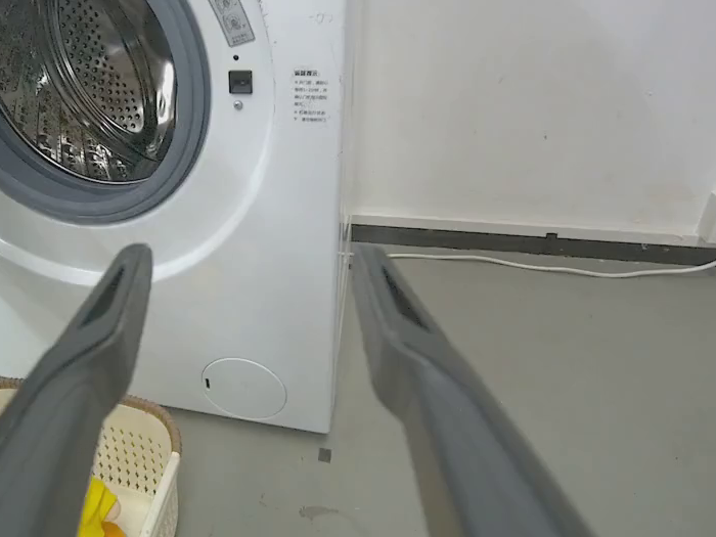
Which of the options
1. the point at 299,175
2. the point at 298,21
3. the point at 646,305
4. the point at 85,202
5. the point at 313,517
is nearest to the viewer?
the point at 298,21

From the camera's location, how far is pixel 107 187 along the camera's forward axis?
526 mm

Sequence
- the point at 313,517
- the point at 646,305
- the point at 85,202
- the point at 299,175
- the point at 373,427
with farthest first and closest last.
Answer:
1. the point at 646,305
2. the point at 373,427
3. the point at 313,517
4. the point at 85,202
5. the point at 299,175

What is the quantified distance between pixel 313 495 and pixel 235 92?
0.485m

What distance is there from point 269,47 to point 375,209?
0.671 m

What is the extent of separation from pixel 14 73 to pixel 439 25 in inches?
27.26

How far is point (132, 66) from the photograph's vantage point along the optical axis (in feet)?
2.501

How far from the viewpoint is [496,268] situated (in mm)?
1081

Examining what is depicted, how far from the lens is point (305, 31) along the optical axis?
0.399 meters

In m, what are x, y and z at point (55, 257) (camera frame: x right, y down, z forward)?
(-0.373, -0.012, 0.561)

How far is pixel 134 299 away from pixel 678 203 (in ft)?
3.772

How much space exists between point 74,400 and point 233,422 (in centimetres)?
68.0

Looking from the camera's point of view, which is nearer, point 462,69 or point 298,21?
point 298,21

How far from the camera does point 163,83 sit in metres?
0.765

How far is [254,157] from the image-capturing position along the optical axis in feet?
1.570

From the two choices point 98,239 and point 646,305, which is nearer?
point 98,239

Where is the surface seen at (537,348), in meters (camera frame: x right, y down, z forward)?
(0.278, 0.125, 0.896)

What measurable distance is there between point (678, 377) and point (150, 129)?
925 millimetres

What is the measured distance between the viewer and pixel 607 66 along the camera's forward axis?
919 mm

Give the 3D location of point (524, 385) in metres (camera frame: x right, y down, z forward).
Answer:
(0.237, 0.169, 0.825)

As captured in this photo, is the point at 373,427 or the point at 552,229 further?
the point at 552,229

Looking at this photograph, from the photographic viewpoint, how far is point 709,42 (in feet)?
2.935

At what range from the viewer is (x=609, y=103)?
952mm
